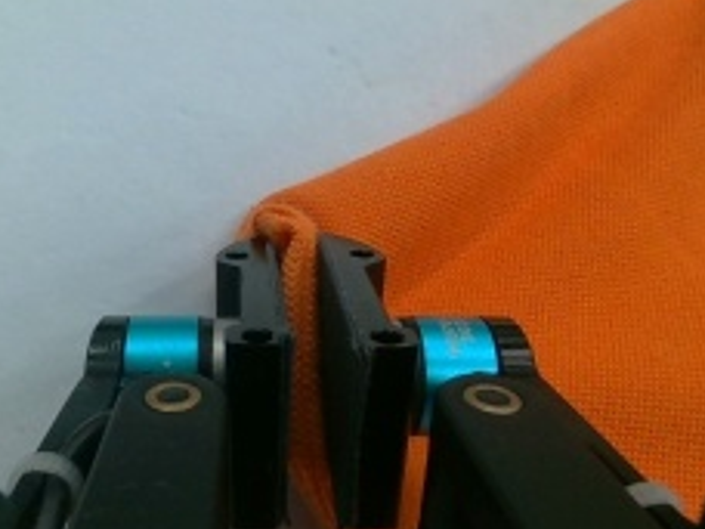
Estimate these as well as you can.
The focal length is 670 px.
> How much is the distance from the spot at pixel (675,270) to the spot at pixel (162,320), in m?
0.090 meters.
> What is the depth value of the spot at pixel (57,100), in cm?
12.1 centimeters.
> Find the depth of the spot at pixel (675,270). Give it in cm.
12.6 centimeters.
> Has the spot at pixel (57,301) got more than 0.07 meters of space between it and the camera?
Yes.
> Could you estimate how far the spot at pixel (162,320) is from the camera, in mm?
83 millimeters.
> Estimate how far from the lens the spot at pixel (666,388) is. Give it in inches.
4.4 inches.
